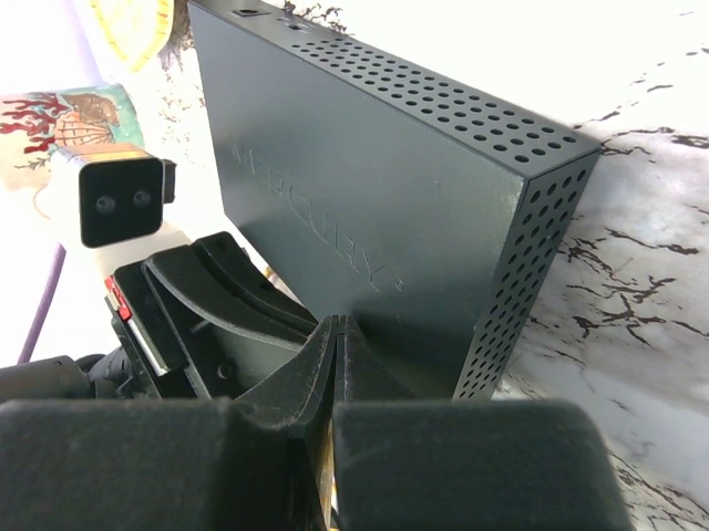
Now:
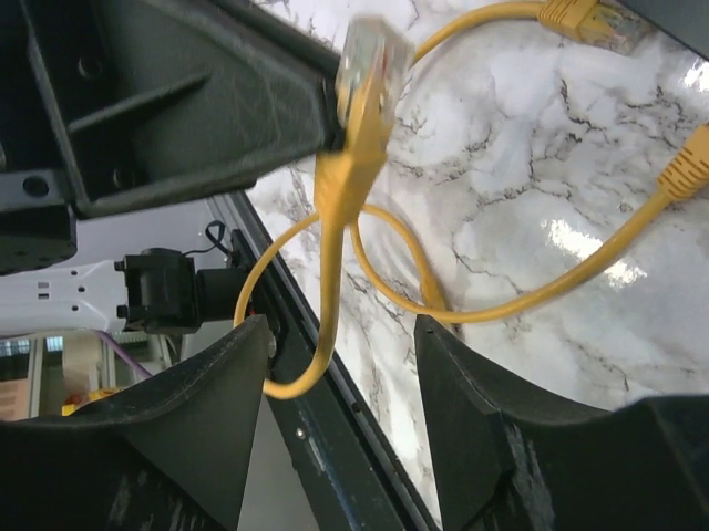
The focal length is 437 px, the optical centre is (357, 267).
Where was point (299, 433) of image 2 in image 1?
out of view
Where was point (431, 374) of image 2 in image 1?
on the gripper
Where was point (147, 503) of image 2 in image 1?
on the gripper
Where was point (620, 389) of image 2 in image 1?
out of view
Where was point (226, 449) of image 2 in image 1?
on the gripper
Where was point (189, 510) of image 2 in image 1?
on the gripper
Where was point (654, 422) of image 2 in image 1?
on the gripper
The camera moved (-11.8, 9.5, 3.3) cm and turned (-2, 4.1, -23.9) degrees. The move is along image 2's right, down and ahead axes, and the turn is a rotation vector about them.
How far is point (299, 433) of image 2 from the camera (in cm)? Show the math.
Match in image 1: out of view, so can't triangulate
Depth ≈ 42.1 cm
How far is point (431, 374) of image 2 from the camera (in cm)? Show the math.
Match in image 1: it moves with the camera, so can't triangulate
Depth ≈ 11.7 cm
